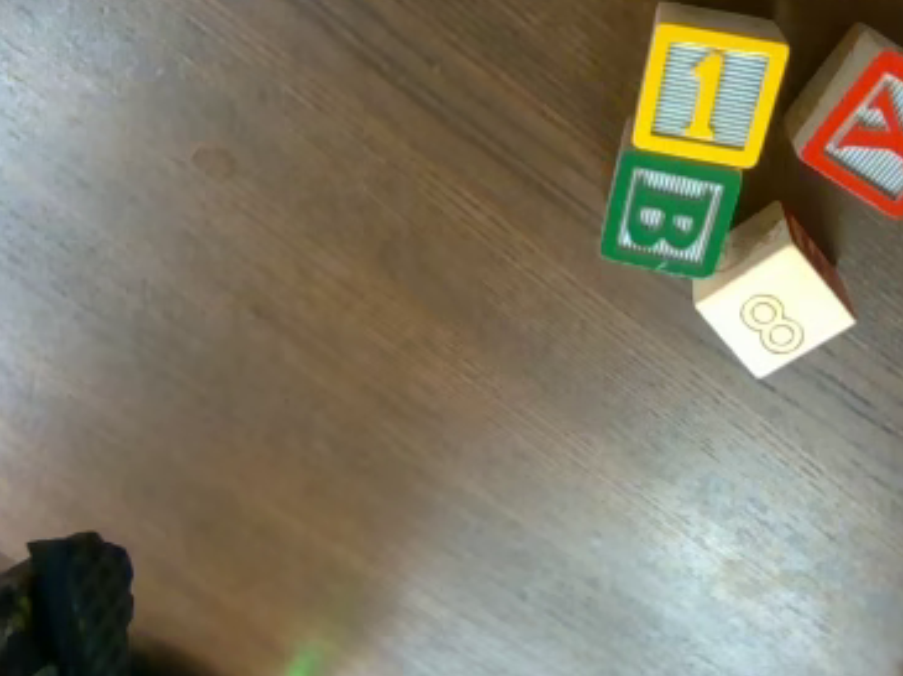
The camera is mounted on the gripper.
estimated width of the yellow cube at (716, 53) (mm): 30
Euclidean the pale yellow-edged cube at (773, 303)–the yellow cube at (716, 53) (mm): 66
